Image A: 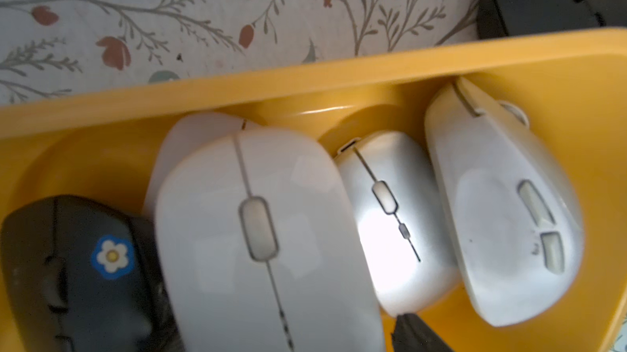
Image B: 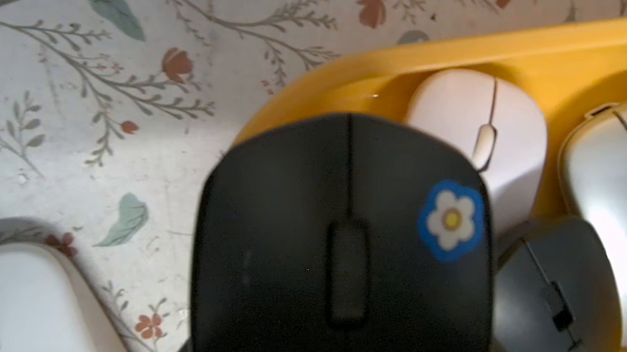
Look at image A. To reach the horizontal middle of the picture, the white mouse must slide left.
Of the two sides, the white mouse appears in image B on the right.
